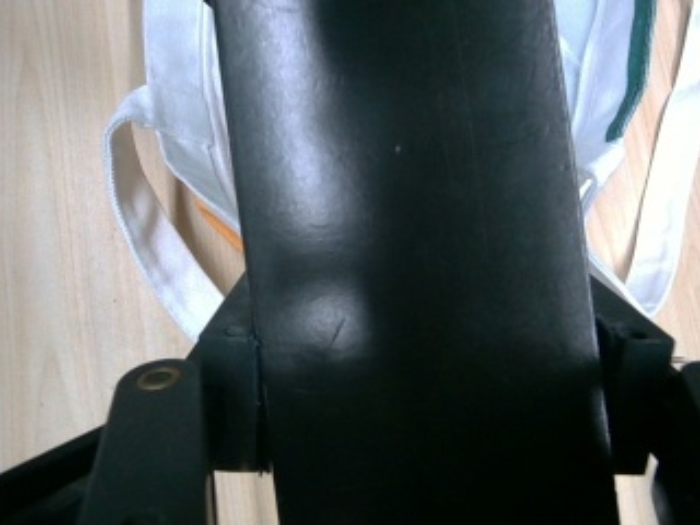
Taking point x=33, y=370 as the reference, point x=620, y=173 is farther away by 56 millimetres.
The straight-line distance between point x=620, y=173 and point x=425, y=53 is 266 millimetres.
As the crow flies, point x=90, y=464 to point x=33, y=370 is 196 millimetres.
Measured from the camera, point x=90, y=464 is 68 millimetres away.
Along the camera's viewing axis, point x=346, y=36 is 70 millimetres out.
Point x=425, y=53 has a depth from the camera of 70 millimetres.
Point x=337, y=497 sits 71 millimetres from the camera.
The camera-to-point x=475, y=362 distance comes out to 70 millimetres.
